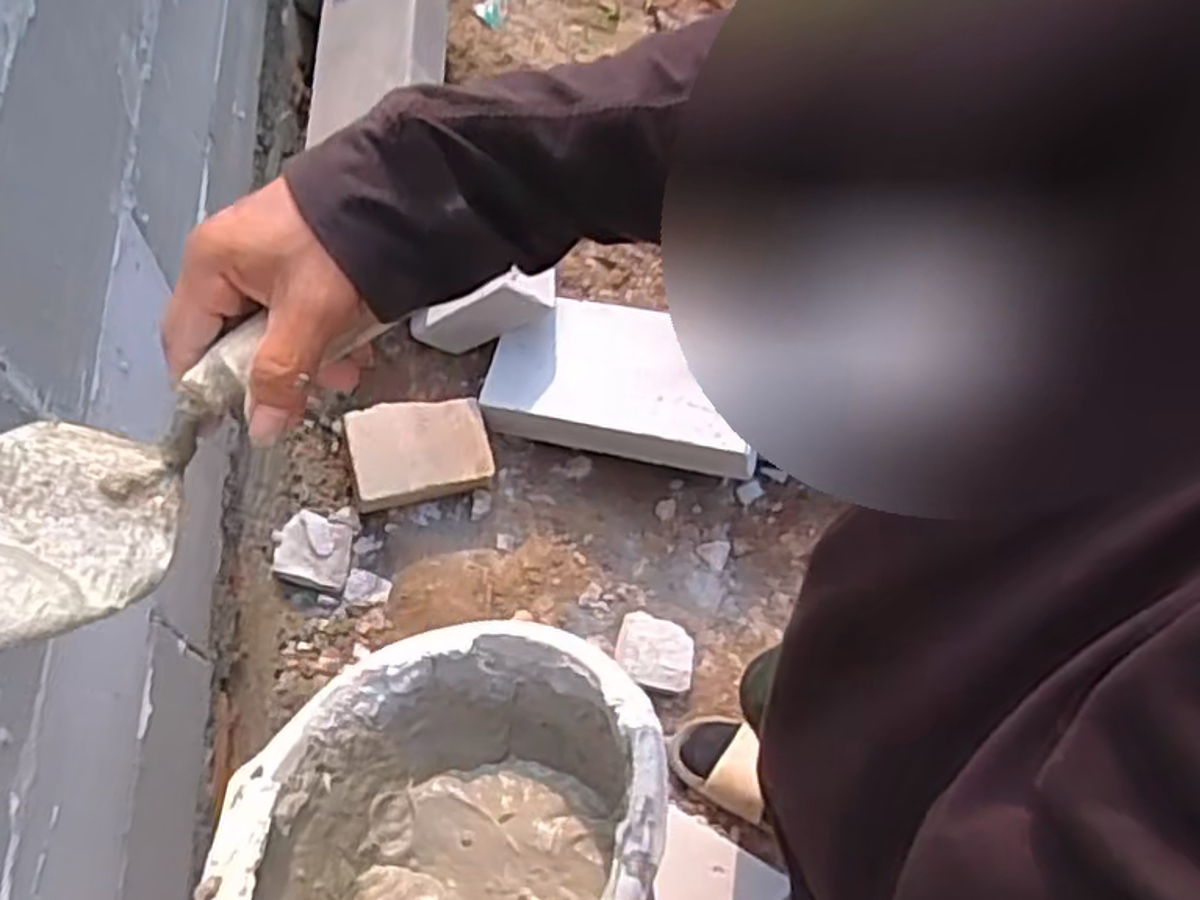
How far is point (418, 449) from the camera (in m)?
1.303
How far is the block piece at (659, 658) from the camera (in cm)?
130.2
